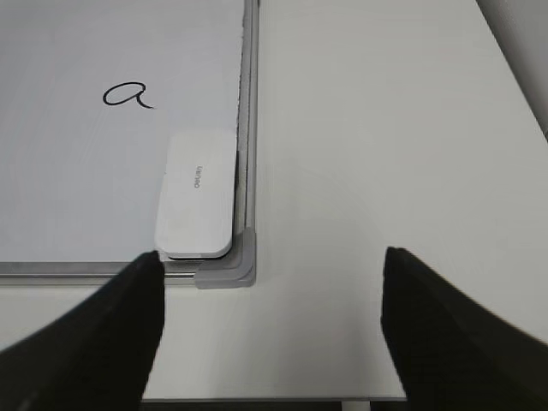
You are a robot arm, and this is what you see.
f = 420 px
**Question:** tcp to the eraser at (199, 193) along the approach axis, how far
(Unit: inches) Return JSON.
**Answer:** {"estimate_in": 9.4}

**Question:** Camera view: the eraser at (199, 193) left or right of the gripper? Return JSON.
**Answer:** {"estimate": "left"}

